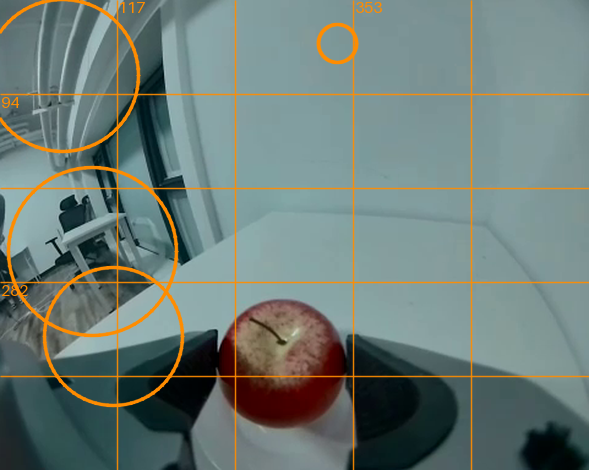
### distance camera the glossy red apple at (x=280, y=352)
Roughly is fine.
approx. 7 centimeters

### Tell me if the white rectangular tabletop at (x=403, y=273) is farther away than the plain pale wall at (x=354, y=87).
no

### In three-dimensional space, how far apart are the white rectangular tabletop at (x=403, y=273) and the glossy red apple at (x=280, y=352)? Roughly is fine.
approx. 24 centimeters

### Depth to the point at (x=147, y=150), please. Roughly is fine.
approx. 119 centimeters

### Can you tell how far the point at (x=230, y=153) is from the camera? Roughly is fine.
approx. 60 centimeters

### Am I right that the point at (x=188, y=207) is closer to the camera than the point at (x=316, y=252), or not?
no

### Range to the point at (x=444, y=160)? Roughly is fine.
approx. 34 centimeters

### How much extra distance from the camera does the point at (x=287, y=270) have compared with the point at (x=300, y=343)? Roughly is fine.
approx. 22 centimeters

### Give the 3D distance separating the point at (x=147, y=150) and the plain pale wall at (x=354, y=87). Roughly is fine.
approx. 161 centimeters

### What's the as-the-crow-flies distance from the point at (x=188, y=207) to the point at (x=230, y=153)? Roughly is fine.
approx. 99 centimeters

